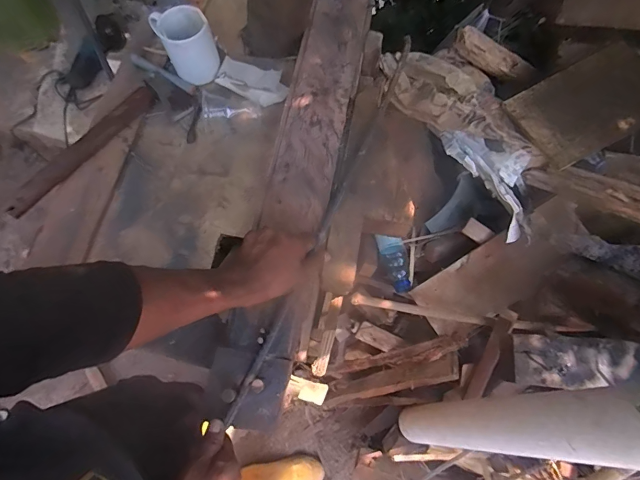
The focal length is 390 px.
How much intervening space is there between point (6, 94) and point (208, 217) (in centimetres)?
111.6

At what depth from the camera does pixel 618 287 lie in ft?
2.526

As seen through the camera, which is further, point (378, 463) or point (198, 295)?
point (378, 463)

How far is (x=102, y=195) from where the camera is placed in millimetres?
636

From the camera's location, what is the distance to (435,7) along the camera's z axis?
1.084 m

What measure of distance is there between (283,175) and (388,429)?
2.510ft

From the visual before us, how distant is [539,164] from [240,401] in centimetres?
76.8

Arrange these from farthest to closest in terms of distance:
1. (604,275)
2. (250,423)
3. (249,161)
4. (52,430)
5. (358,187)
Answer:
(604,275) → (249,161) → (358,187) → (250,423) → (52,430)

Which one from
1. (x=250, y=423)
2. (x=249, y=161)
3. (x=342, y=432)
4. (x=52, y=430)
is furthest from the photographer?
(x=342, y=432)

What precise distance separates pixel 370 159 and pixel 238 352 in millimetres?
346

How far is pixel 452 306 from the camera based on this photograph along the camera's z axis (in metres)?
0.887

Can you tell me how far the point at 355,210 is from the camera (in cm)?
59.5

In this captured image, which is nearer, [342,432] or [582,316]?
[582,316]

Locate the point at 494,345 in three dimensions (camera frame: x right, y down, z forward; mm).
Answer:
(365, 221, 822)

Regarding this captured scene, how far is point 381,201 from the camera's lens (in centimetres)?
59.6

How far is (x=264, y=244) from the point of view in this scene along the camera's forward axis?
504mm

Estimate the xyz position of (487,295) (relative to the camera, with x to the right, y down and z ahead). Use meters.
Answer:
(0.385, 0.127, 0.907)

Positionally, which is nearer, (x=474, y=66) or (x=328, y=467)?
(x=474, y=66)

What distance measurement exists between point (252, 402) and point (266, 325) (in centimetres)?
9.7

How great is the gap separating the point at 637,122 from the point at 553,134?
0.552 feet

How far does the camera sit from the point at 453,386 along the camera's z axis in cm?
93.5

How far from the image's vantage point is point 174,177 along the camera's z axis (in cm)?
65.1

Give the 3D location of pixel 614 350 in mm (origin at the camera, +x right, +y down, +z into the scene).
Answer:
(512, 192, 685)
